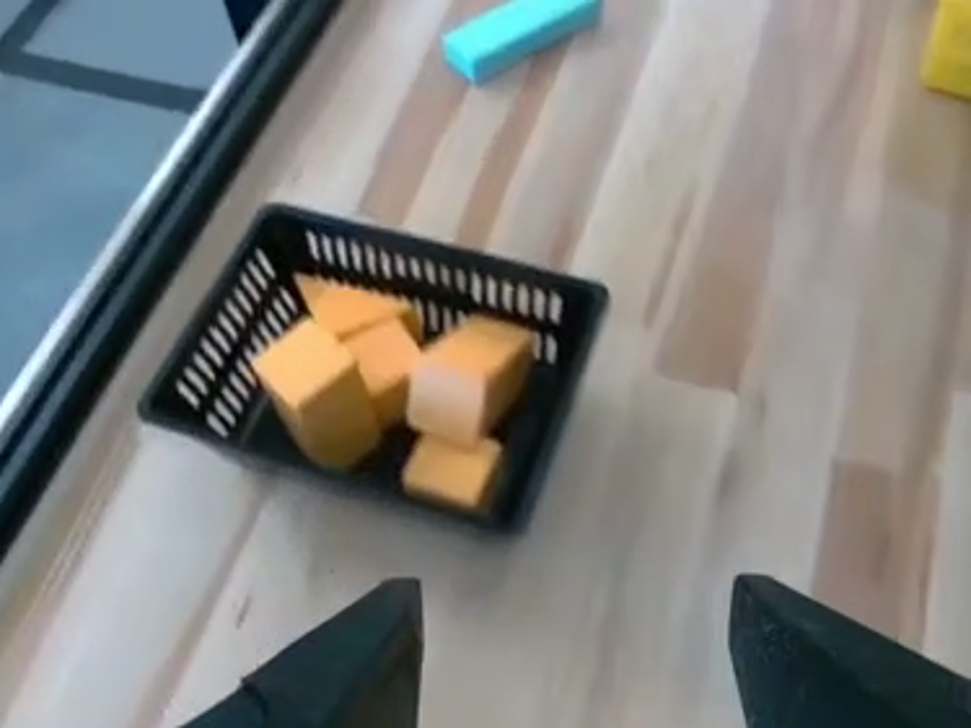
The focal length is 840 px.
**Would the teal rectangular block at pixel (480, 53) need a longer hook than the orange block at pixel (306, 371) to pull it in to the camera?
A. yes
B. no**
A. yes

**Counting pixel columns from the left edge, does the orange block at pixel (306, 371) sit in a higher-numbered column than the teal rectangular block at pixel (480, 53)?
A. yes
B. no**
B. no

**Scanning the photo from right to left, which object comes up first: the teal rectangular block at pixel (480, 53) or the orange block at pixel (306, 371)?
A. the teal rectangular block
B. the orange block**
A. the teal rectangular block

